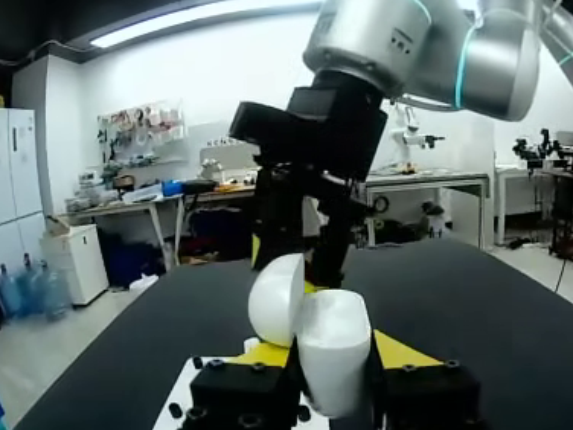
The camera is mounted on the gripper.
Q: Camera-to-pixel (180, 226) range?
A: The camera sees pixel (180, 226) at a depth of 2.72 m.
Q: Camera-to-case located at (332, 352) range?
A: The camera sees the case located at (332, 352) at a depth of 0.11 m.
Q: Camera-to-pixel (131, 287) range?
A: The camera sees pixel (131, 287) at a depth of 2.27 m.
Q: Camera-to-pixel (148, 35) range?
A: The camera sees pixel (148, 35) at a depth of 3.00 m.
Q: Camera-to-pixel (360, 29) range?
A: The camera sees pixel (360, 29) at a depth of 0.21 m.
Q: Camera-to-pixel (544, 240) range?
A: The camera sees pixel (544, 240) at a depth of 2.46 m.
Q: Taking 1 m as the threshold, is pixel (150, 115) beyond it from the camera? (yes/no)
A: yes
